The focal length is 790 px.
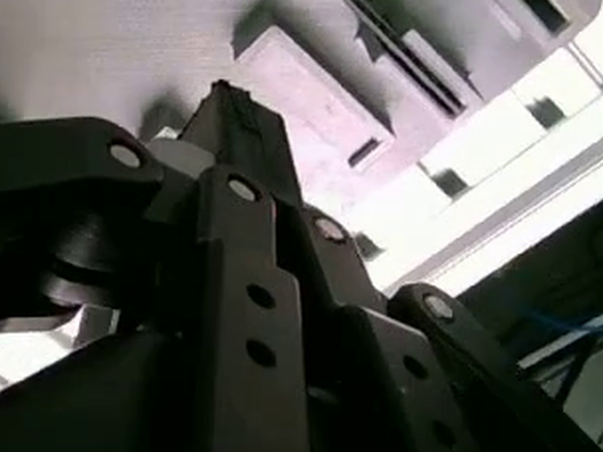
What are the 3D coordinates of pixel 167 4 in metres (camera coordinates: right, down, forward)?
(-0.041, -0.068, 0.236)

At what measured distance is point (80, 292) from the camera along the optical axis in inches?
4.47

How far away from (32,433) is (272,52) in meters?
0.18

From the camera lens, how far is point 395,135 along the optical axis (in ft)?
0.85

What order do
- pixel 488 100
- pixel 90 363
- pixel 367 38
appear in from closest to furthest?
1. pixel 90 363
2. pixel 367 38
3. pixel 488 100

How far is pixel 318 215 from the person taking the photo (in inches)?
5.32

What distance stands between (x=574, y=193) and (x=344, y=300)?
20.2 centimetres

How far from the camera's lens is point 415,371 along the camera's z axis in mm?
102

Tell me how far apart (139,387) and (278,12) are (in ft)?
0.59

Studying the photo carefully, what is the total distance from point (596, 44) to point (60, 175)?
210 mm

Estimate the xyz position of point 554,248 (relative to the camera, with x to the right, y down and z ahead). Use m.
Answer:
(0.390, 0.034, 1.305)

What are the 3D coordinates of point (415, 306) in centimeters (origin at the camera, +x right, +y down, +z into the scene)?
(1.7, 1.2, 12.6)

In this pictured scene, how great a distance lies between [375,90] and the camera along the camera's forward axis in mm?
257

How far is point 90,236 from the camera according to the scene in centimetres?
11.3

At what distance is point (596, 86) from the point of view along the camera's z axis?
27.1 cm

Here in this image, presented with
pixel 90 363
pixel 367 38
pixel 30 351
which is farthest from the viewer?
pixel 30 351

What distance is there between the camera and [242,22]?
0.24 metres

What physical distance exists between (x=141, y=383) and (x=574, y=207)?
9.58 inches

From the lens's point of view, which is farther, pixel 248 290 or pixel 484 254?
pixel 484 254

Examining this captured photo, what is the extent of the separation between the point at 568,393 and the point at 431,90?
110.3cm

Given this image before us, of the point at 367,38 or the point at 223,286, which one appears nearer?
the point at 223,286

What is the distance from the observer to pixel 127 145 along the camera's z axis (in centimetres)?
11.9

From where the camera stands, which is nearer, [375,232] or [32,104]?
[32,104]
